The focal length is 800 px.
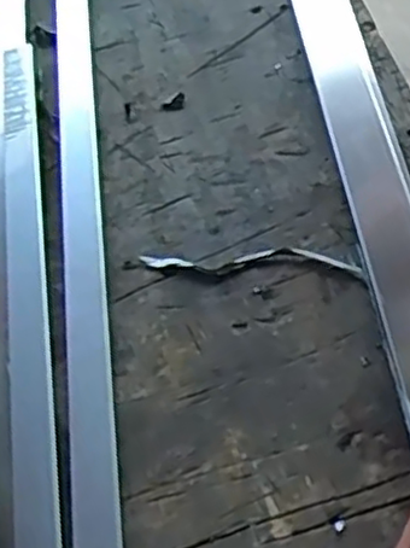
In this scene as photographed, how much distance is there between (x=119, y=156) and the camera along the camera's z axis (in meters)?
0.638

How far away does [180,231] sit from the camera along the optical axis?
59.1 centimetres

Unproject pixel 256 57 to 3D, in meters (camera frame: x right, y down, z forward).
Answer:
(0.043, -0.185, 0.673)

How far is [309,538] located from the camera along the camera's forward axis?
0.467 metres

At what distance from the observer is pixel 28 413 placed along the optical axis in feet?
1.732

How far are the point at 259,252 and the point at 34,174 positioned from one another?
190 millimetres

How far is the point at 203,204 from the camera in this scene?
0.601 meters

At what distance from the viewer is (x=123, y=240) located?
1.943ft

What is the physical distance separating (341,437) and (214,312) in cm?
11.9

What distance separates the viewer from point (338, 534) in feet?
1.528

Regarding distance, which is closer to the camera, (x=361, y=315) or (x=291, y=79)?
(x=361, y=315)

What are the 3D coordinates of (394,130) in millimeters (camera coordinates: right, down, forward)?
(147, -111, 606)

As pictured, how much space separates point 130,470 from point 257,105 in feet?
0.996

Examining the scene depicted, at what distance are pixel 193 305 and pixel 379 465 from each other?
0.160 meters

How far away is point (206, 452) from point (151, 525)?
5.1cm

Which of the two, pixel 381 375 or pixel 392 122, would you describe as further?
pixel 392 122

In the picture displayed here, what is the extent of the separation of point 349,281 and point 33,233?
0.232 meters

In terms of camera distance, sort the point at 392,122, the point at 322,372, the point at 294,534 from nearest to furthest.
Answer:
1. the point at 294,534
2. the point at 322,372
3. the point at 392,122

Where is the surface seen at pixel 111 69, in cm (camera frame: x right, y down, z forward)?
(-7.9, -17.4, 68.5)

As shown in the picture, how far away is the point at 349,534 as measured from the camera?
46.5 centimetres

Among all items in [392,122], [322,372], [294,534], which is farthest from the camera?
[392,122]

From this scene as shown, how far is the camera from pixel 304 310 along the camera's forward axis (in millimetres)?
544

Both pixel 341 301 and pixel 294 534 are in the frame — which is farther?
pixel 341 301
